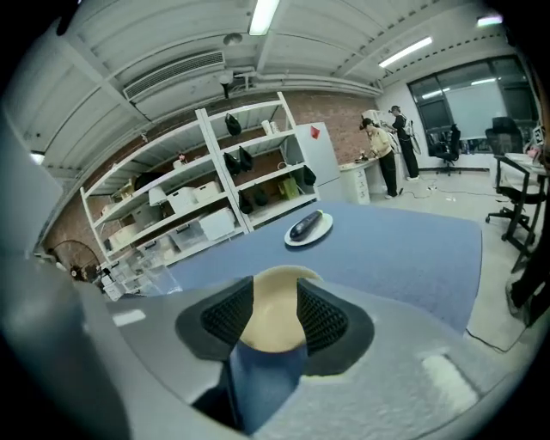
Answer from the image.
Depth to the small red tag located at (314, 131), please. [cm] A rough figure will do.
about 151 cm
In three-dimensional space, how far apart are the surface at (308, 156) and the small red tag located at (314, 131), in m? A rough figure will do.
about 0.38 m
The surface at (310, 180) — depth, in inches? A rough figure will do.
about 59 in
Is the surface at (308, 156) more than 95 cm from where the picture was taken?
yep
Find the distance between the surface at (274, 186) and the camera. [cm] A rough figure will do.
about 202 cm
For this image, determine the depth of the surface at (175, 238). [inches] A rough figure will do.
about 48 in
